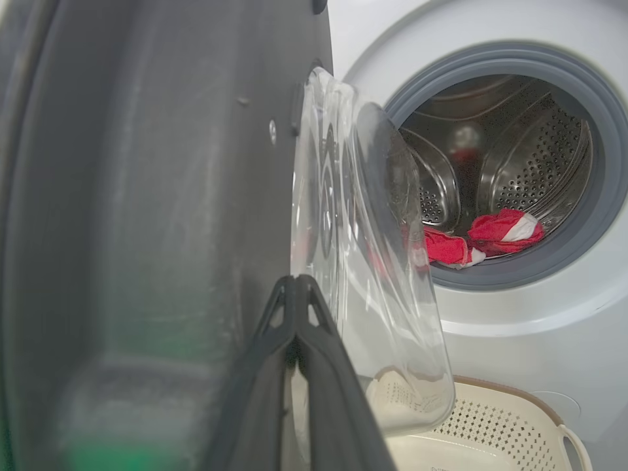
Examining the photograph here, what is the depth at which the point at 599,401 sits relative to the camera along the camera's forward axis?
1.591ft

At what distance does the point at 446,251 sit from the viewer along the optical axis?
0.504 meters

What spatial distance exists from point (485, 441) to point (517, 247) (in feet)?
1.130

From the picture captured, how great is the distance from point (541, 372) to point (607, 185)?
304 mm

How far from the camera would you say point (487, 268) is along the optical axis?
1.619 feet

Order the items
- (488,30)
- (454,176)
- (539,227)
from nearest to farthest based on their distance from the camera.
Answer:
(488,30)
(539,227)
(454,176)

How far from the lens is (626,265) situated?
39.8cm

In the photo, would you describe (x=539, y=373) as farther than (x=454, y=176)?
No

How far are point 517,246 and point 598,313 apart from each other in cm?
13.4

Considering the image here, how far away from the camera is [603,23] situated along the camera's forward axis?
29.7 cm

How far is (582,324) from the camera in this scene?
0.438 meters

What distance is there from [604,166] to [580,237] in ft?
0.308

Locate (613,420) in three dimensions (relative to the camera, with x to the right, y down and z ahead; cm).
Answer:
(48.2, 29.9, 49.3)

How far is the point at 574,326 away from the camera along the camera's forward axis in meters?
0.444

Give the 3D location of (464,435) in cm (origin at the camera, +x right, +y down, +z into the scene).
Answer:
(26.6, 35.3, 55.8)

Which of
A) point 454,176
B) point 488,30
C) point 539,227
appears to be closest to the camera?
point 488,30

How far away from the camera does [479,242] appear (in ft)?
1.742

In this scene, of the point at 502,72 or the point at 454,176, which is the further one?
the point at 454,176

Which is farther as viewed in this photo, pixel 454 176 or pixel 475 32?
pixel 454 176

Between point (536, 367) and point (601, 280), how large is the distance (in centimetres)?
17.1

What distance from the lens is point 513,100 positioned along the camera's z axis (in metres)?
0.614

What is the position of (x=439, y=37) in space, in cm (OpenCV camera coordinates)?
(14.4, -22.7, 35.1)
